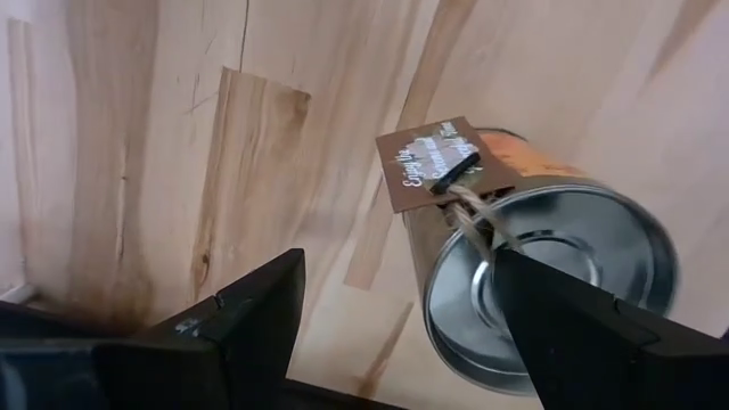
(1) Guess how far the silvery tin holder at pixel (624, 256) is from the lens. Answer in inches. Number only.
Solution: 4.4
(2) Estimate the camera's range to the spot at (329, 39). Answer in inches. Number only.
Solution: 7.2
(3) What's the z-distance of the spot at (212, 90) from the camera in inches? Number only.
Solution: 7.5
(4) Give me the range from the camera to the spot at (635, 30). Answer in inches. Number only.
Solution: 7.1
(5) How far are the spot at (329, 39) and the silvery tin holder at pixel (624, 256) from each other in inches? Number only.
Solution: 6.1
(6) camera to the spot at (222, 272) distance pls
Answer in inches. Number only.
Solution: 9.0
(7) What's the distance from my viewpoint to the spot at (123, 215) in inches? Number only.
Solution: 8.5
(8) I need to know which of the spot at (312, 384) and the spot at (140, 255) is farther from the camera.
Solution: spot at (312, 384)
